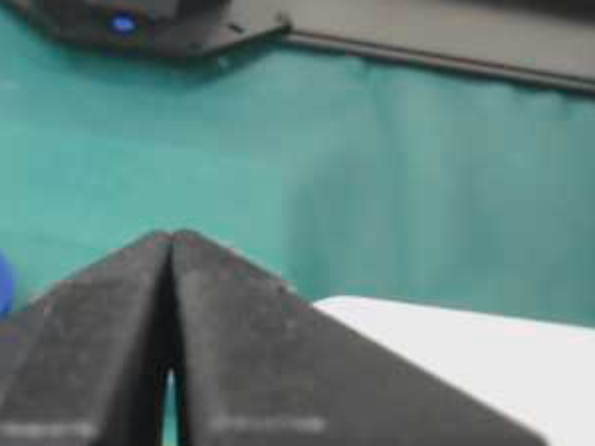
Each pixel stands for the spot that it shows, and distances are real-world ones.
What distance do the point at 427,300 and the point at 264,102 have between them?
0.591 feet

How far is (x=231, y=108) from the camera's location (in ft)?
2.426

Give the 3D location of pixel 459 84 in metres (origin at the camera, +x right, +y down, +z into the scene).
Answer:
(0.102, -0.088, 0.828)

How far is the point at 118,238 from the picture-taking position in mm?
615

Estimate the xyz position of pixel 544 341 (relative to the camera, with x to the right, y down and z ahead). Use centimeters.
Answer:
(11.0, 5.3, 59.0)

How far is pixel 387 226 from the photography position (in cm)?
67.9

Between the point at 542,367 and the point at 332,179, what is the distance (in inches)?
6.78

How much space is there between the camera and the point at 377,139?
29.46 inches

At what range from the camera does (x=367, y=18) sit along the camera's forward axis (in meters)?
0.874

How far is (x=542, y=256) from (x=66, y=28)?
0.295m

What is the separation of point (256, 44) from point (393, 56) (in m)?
0.092

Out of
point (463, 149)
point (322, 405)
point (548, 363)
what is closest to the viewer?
point (322, 405)

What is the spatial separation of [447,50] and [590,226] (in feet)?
0.619

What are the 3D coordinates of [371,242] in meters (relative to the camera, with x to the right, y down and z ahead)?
(0.038, 0.010, 0.664)

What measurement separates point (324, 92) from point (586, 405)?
0.898ft

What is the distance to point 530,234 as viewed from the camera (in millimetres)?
706

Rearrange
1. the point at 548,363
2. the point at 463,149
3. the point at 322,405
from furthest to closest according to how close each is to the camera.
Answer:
the point at 463,149 → the point at 548,363 → the point at 322,405

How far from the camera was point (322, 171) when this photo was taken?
70.9 cm

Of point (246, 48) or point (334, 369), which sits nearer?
point (334, 369)

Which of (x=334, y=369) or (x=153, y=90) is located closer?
(x=334, y=369)

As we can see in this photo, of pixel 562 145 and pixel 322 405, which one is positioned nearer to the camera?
pixel 322 405

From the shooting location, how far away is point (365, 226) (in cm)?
67.4

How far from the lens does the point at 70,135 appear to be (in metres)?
0.678
